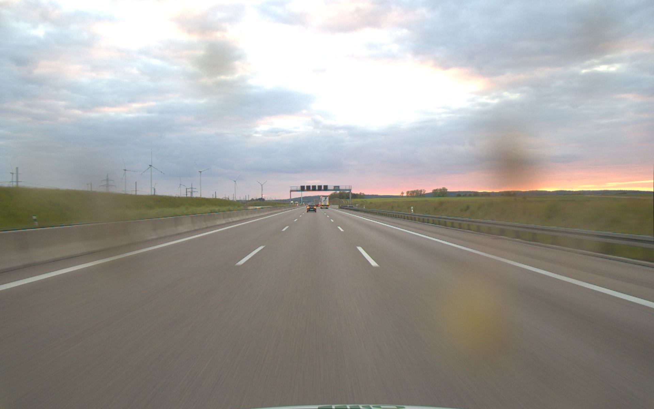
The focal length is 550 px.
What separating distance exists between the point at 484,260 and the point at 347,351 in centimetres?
1020

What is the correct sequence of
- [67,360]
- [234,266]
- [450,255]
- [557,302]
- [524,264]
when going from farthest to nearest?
[450,255] → [524,264] → [234,266] → [557,302] → [67,360]

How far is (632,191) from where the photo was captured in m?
22.7

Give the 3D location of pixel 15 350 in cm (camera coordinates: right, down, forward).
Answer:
(-329, 148, 571)

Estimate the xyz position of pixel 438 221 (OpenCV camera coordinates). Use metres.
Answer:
(8.23, 1.47, 42.59)

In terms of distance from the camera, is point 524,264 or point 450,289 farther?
point 524,264

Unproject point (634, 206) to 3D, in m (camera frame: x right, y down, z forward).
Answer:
(11.87, 0.20, 21.65)

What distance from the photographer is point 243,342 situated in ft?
19.8

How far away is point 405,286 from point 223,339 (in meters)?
4.82

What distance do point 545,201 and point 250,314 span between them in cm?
2473

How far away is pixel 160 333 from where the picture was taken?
6406 mm

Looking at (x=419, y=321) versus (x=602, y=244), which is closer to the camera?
(x=419, y=321)

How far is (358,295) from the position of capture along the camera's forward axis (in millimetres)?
9191

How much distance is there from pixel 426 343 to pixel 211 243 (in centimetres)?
1591

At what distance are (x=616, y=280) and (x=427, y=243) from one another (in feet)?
35.2

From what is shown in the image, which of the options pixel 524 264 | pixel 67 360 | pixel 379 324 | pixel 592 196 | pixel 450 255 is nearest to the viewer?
pixel 67 360

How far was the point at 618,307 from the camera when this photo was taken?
8334 mm

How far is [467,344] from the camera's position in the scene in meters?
5.97

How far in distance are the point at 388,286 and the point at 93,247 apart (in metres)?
10.4

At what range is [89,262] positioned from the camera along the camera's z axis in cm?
1377

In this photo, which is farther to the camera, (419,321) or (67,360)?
(419,321)

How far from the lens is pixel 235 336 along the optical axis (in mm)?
6335

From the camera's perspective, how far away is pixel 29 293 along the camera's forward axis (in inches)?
361
